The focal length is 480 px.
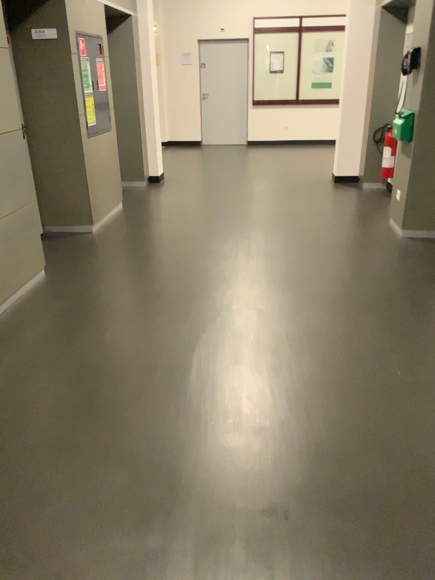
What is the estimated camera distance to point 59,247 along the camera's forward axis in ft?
14.4

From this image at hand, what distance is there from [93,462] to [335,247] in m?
2.94

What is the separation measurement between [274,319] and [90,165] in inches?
103

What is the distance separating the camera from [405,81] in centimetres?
438

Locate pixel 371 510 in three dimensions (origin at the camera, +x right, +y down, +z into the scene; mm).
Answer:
(549, 801, 1700)

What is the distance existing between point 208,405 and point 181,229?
9.05ft

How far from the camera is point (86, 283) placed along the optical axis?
11.8 ft

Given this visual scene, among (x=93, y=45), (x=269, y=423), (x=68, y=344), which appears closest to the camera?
(x=269, y=423)

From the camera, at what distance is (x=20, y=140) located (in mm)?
3309

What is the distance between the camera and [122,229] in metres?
4.80

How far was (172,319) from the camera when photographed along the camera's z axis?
9.94ft

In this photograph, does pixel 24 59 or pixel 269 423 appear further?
pixel 24 59

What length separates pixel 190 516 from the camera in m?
1.68

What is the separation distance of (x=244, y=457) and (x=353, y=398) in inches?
26.0

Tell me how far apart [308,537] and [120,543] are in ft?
2.05

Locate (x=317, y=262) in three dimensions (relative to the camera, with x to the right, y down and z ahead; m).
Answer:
(0.81, -0.17, 3.86)

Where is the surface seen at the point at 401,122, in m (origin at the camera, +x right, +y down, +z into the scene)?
(1.70, -1.49, 4.42)

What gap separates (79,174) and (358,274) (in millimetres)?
2674

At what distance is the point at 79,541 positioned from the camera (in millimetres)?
1598

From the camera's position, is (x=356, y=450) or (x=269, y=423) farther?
(x=269, y=423)

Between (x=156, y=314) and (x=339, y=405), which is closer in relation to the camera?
(x=339, y=405)

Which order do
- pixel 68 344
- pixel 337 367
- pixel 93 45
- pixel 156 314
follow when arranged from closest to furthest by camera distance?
pixel 337 367 < pixel 68 344 < pixel 156 314 < pixel 93 45

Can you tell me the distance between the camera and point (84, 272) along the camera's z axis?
149 inches
